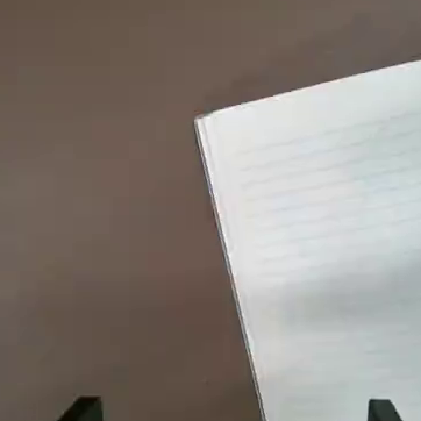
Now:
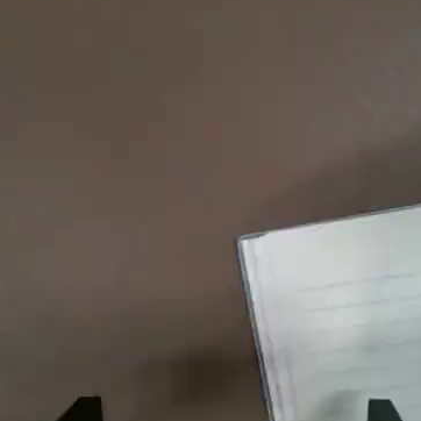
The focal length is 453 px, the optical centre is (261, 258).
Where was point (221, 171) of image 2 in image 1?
[179, 67]
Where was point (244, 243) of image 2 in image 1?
[199, 124]
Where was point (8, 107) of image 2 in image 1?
[13, 23]
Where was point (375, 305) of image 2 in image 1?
[297, 164]
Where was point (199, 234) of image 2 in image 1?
[165, 117]
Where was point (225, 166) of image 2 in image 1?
[181, 63]
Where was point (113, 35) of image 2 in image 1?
out of view
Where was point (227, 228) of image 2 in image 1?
[186, 112]
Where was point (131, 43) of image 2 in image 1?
out of view
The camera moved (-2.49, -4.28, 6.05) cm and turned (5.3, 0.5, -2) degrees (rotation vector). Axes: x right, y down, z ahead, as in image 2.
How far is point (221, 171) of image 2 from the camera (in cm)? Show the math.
Match in image 1: (179, 67)
Lens distortion: small
Without the rotation = (179, 67) rotated by (-5.3, -0.5, 2) degrees = (184, 112)
Disparity in y = 112 - 171 = -59 px
Pixels from centre = 112 - 258 = -146 px
Depth = (focal length * move down - pixels from centre * move ahead) / disparity = (453 * (-4.28) - (-146) * 6.05) / (-59) = (-1938.84 - (-883.3)) / (-59) = -1055.54 / (-59) = 17.9 cm
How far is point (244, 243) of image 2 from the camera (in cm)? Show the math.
Match in image 1: (199, 124)
Lens distortion: small
Without the rotation = (199, 124) rotated by (-5.3, -0.5, 2) degrees = (200, 166)
Disparity in y = 166 - 243 = -77 px
Pixels from centre = 166 - 258 = -92 px
Depth = (focal length * move down - pixels from centre * move ahead) / disparity = (453 * (-4.28) - (-92) * 6.05) / (-77) = (-1938.84 - (-556.6)) / (-77) = -1382.24 / (-77) = 18.0 cm
